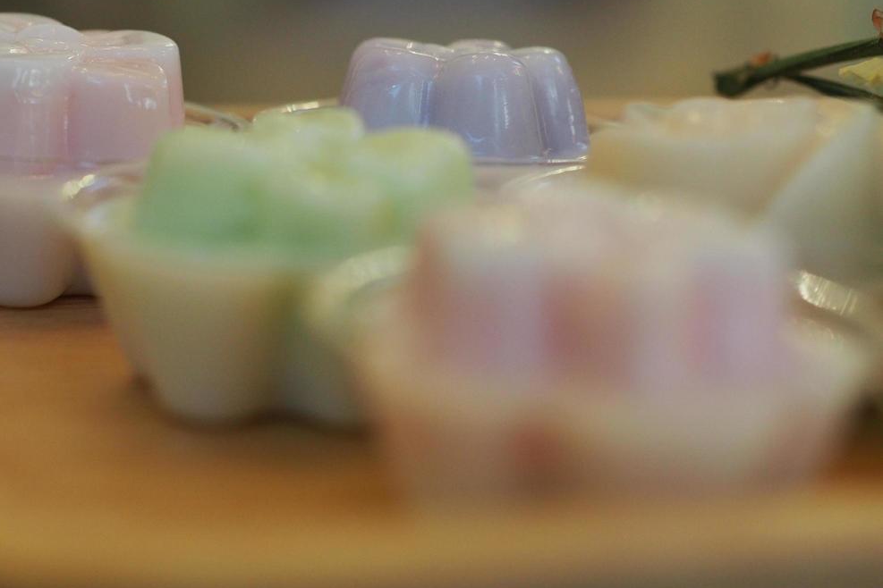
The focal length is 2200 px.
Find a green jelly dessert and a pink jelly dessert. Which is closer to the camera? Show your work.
Green jelly dessert: at (258, 252), depth ≈ 31.3 cm
Pink jelly dessert: at (601, 352), depth ≈ 27.2 cm
Depths: 27.2 < 31.3
Closer: pink jelly dessert
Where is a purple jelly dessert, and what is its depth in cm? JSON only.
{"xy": [472, 95], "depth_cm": 40.2}
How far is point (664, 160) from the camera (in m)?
0.343
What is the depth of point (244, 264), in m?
0.310
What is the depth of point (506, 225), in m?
0.282
